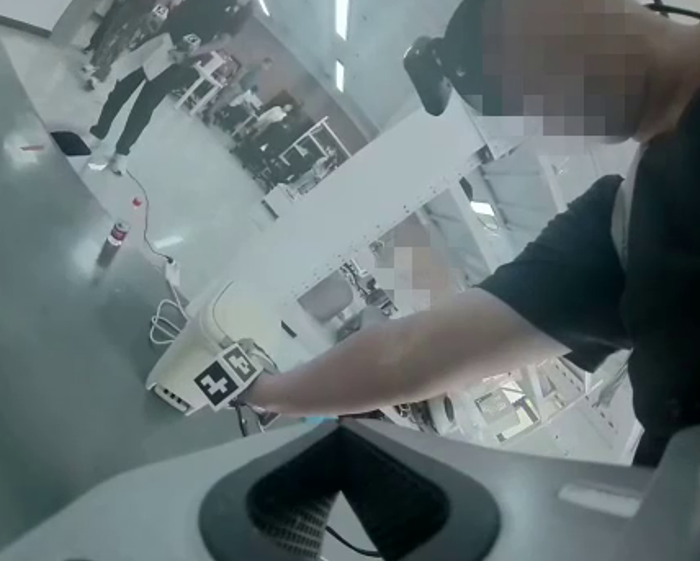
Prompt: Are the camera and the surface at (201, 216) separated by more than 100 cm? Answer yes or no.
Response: Yes

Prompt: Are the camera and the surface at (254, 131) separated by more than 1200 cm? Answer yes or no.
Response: No

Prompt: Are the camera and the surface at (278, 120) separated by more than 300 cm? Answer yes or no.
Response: Yes

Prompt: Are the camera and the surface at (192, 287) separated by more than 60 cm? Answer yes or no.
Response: Yes

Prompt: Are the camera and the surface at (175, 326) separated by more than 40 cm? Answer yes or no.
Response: Yes

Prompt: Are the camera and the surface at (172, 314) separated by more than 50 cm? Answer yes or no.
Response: Yes

